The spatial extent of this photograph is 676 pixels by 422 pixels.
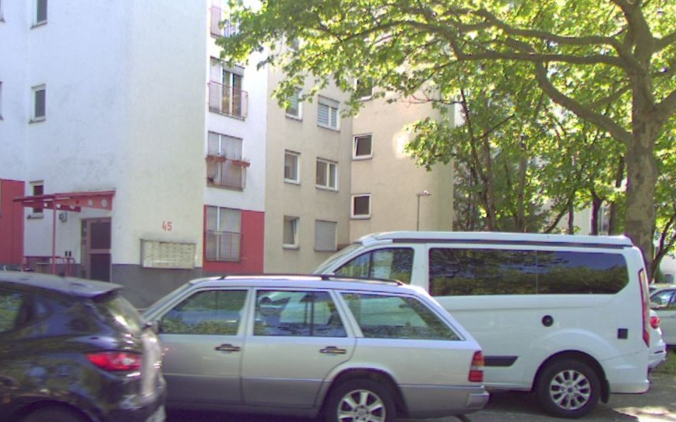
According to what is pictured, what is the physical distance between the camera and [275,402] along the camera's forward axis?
6.96 m

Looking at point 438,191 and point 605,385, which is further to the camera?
point 438,191

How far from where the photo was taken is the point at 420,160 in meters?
31.0

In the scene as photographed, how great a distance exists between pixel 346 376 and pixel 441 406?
86 centimetres

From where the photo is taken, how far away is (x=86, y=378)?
4.65 metres

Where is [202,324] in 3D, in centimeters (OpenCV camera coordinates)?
(-146, 118, 831)

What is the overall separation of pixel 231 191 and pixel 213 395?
942 inches

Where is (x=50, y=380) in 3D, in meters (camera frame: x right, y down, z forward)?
(-1.79, 1.01, 4.57)

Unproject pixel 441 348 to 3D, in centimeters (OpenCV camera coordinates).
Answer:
(89, 119, 718)

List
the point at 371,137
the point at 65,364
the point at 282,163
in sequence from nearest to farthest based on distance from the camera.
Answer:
1. the point at 65,364
2. the point at 282,163
3. the point at 371,137

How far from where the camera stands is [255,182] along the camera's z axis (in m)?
31.9

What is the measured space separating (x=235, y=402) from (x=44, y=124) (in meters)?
17.0

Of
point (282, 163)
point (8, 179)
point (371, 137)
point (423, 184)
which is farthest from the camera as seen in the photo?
point (371, 137)

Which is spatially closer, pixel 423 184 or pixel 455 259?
pixel 455 259

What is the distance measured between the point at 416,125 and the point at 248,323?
2480 cm

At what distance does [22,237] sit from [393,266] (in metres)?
12.7

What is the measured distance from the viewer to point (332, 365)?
7.03 metres

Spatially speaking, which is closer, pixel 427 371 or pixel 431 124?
pixel 427 371

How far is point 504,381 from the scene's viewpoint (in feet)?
31.1

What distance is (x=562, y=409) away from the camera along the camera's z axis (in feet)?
30.8

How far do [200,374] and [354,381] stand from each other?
139 centimetres

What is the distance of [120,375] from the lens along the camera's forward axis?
4733 millimetres

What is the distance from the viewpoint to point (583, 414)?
30.9ft
